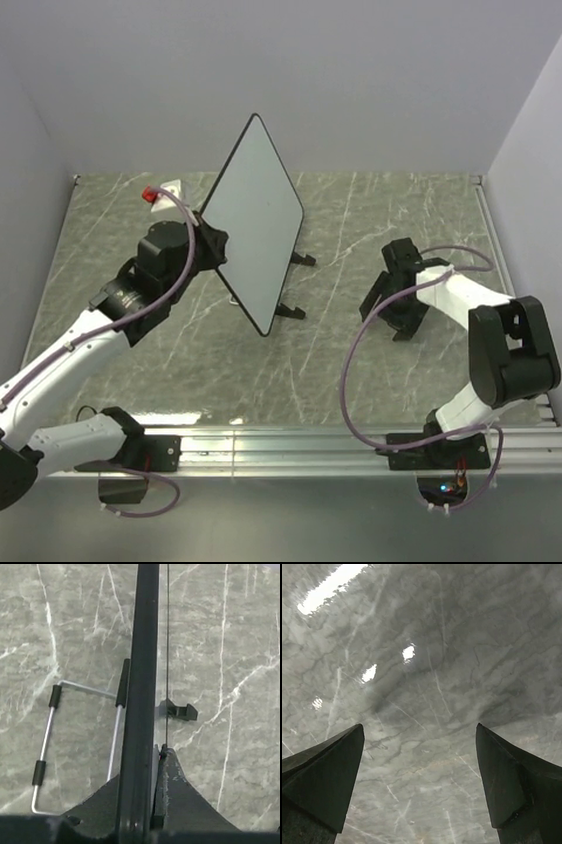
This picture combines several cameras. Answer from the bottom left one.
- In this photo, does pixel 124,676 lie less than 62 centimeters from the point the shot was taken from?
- Yes.
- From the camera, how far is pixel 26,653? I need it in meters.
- 0.440 meters, roughly.
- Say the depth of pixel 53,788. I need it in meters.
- Depth: 0.397 meters.
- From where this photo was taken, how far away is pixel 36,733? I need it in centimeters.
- Estimated at 41.2 centimeters.
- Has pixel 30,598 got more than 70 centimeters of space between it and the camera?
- No.
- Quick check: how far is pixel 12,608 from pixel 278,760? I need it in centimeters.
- About 41.5 centimeters apart.
